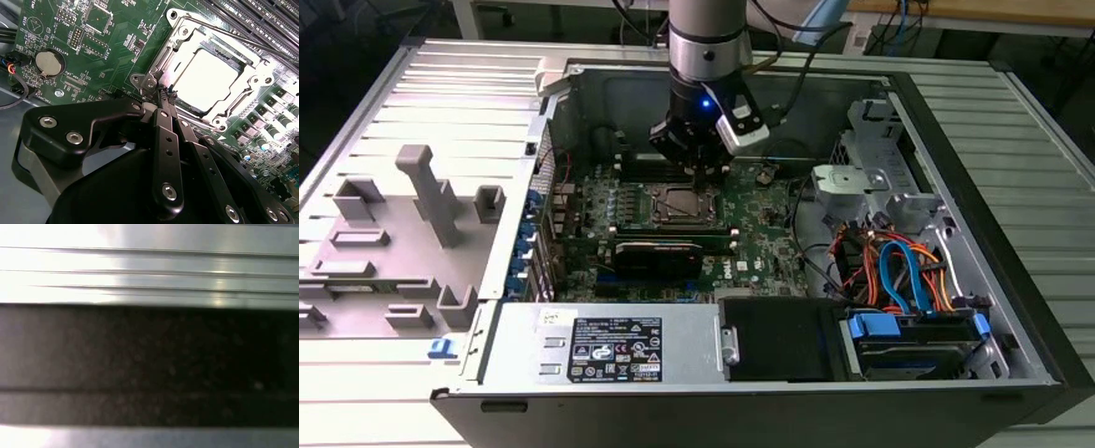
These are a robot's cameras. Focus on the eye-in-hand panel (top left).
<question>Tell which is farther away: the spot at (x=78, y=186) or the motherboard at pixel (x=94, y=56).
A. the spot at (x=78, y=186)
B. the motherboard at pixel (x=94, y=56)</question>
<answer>B.</answer>
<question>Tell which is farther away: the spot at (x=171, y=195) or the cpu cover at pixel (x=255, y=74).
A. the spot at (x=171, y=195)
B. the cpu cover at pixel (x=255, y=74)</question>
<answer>B.</answer>
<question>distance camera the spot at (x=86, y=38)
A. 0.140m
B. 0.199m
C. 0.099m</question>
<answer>A.</answer>
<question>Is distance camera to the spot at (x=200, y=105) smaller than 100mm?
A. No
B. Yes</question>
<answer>A.</answer>
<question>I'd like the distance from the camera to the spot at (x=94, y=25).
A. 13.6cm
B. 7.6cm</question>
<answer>A.</answer>
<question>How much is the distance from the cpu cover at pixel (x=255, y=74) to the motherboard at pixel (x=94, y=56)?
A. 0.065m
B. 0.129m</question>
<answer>B.</answer>
